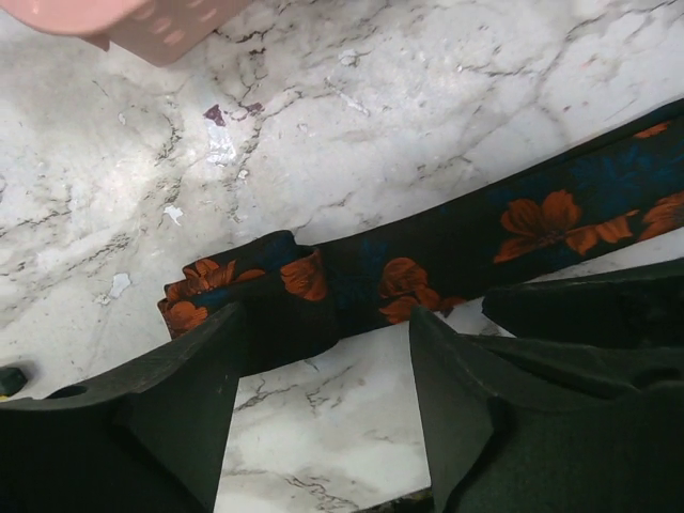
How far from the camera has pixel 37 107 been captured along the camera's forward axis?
17.2cm

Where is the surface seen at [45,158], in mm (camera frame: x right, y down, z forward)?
(-127, -44, 176)

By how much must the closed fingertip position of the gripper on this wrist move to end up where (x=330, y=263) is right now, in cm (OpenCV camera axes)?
(0.0, -1.8, 3.4)

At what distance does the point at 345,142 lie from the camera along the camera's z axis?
184 millimetres

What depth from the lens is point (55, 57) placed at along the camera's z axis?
0.554 ft

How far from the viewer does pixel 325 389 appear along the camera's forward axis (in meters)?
0.206

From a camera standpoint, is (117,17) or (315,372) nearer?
(117,17)

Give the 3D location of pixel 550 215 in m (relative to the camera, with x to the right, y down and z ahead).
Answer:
(0.091, -0.020, 0.184)

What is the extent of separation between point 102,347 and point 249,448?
0.281 ft

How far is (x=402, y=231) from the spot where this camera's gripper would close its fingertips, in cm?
5.6

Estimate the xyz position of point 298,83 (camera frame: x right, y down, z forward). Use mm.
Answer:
(-20, -76, 178)

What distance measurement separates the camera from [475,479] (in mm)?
76

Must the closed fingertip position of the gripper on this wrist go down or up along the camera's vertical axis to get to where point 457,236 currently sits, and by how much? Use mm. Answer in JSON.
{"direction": "up", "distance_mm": 30}

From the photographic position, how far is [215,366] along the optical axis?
0.114 m

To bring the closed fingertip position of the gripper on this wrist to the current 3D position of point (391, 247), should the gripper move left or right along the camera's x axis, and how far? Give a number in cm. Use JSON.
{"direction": "right", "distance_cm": 2.7}

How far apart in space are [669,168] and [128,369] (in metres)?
0.224

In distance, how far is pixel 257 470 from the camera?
0.694 ft

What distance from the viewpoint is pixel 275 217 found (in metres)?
0.188

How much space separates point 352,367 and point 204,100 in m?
0.138

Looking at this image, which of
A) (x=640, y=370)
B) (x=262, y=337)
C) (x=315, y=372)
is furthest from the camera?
(x=315, y=372)

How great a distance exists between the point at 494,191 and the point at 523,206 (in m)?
0.014

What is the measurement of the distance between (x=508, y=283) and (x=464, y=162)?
5.9 centimetres

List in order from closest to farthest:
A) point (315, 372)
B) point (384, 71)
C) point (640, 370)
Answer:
1. point (640, 370)
2. point (384, 71)
3. point (315, 372)

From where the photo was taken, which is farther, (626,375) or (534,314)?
(534,314)

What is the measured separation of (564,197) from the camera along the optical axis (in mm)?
183

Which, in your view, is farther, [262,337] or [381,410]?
[381,410]

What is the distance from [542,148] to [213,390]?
172 millimetres
